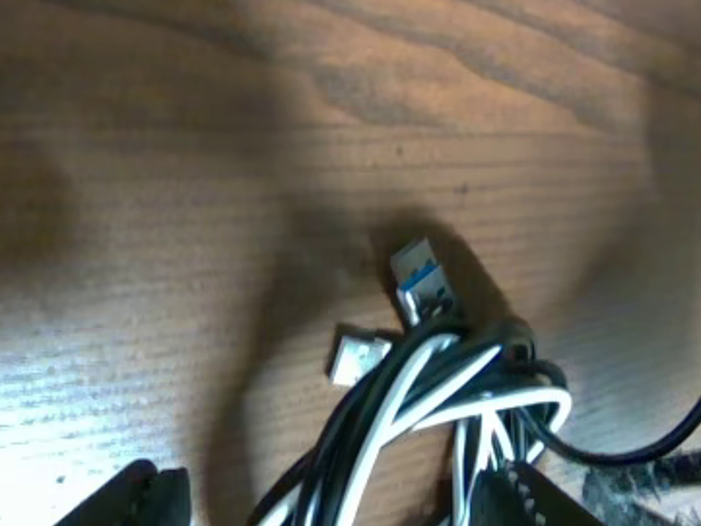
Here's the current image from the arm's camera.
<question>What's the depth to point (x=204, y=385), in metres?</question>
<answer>0.144 m</answer>
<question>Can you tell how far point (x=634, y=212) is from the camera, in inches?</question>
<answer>8.9 in</answer>
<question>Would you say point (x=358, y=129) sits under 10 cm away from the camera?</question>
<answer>no</answer>
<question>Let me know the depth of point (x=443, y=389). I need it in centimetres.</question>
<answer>14.4 cm</answer>
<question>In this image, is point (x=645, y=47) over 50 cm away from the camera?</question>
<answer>no</answer>
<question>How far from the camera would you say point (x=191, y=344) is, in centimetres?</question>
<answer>14.1 cm</answer>
